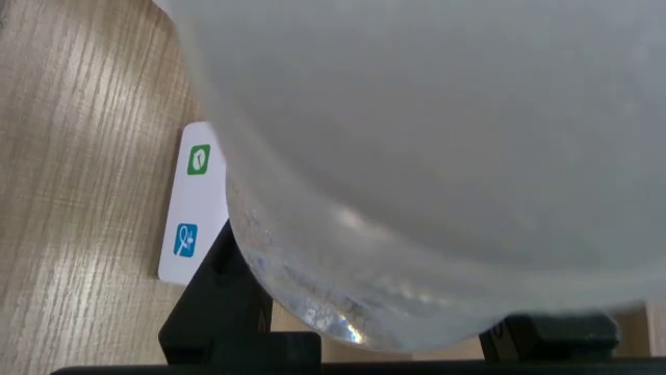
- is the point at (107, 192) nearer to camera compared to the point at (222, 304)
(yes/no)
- No
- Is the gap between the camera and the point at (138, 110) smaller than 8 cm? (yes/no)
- No
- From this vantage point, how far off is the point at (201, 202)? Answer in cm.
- 19.2 cm
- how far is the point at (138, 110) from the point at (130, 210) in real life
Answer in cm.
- 5.6 cm
